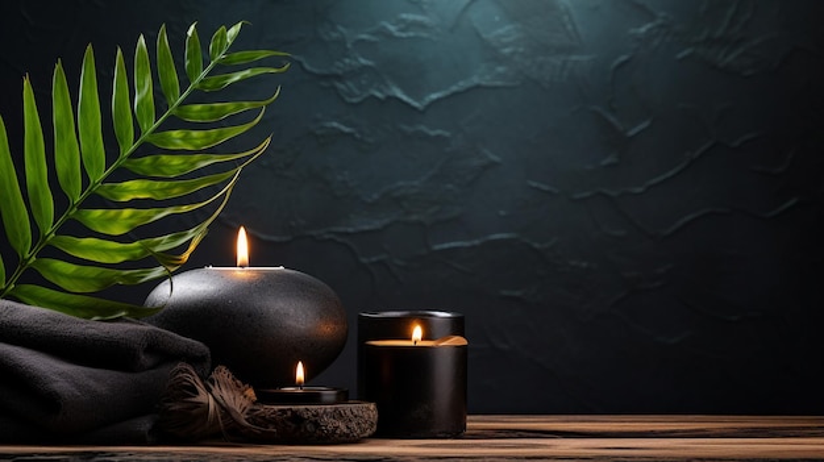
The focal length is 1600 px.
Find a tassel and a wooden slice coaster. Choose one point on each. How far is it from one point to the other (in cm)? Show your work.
Tassel: at (206, 406), depth ≈ 106.7 cm
Wooden slice coaster: at (311, 423), depth ≈ 106.1 cm
Offset across the image ≈ 7.1 cm
Depth offset = 106.7 − 106.1 = 0.6 cm
Straight-line distance = √(offset across the image² + depth offset²) = √(7.1² + 0.6²) = 7.1 cm
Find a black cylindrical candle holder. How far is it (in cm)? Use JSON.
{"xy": [413, 371], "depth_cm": 110.4}
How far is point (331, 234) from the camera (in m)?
1.425
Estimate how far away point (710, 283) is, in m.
1.410
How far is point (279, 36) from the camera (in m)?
1.427
